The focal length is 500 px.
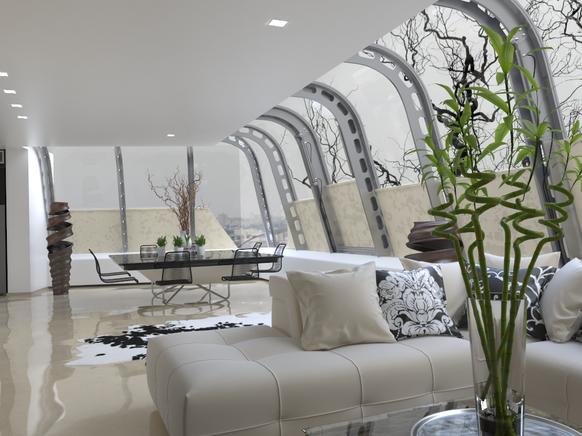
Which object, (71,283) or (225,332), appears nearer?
(225,332)

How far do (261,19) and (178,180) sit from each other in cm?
783

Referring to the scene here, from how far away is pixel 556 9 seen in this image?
4.18m

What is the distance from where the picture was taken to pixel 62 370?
443 centimetres

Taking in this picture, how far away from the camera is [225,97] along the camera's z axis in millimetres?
6519

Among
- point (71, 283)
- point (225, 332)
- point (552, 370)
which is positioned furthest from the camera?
point (71, 283)

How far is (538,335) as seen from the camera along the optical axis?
3.13 metres

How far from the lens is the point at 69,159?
11.0 m

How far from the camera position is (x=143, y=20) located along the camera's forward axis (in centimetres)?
405

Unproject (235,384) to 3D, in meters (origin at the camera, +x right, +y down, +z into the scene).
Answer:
(-0.27, 0.80, 2.42)

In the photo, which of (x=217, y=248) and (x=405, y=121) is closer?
(x=405, y=121)

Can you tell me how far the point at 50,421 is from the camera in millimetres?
3230

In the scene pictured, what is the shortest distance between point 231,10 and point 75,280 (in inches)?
348

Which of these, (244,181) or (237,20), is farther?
(244,181)

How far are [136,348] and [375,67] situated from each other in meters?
4.02

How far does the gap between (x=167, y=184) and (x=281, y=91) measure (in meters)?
5.96

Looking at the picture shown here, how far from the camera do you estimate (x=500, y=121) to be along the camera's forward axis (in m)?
5.14

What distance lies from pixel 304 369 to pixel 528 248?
11.8 feet

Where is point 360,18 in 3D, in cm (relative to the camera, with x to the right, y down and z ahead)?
(57, -164, 413)

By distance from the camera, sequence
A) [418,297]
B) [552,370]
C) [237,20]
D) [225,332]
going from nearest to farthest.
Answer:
1. [552,370]
2. [418,297]
3. [225,332]
4. [237,20]

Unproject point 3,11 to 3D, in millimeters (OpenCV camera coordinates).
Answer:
(-2185, -1568, 3825)

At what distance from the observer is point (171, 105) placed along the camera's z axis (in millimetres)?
6857

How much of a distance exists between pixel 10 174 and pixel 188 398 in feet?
30.8
